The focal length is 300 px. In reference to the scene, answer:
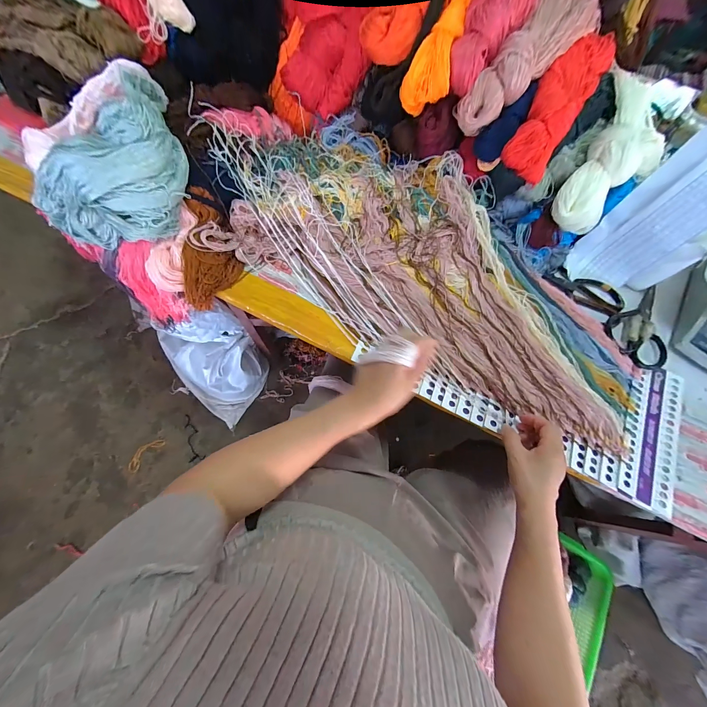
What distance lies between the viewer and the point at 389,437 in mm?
1064

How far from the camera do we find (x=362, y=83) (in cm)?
51.8

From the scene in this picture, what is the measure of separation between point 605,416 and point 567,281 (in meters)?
0.258

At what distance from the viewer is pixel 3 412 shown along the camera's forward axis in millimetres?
1043

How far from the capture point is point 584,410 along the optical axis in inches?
18.35

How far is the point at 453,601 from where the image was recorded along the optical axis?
0.386m

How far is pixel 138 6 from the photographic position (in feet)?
1.835

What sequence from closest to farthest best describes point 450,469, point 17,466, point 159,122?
point 159,122 < point 450,469 < point 17,466

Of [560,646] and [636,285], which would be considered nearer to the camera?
[560,646]

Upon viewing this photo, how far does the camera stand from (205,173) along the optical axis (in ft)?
1.654

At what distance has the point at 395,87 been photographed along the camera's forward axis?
0.475 m

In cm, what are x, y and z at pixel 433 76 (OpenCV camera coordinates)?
(11.7, -40.6, 44.4)

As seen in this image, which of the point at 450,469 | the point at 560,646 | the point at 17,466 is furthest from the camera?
the point at 17,466

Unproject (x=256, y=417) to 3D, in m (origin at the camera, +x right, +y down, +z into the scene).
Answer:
(-0.337, 0.222, 1.058)

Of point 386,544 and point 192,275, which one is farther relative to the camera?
point 192,275

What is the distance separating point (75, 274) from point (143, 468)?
31.53 inches

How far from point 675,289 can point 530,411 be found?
0.464 meters

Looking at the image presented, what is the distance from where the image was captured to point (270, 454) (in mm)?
371

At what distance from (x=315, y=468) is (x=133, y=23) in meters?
0.878

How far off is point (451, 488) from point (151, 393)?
1051 millimetres

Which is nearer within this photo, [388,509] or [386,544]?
[386,544]

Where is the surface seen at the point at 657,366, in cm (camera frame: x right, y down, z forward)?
(52.0, 2.3, 51.9)

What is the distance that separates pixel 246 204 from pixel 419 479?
594 mm
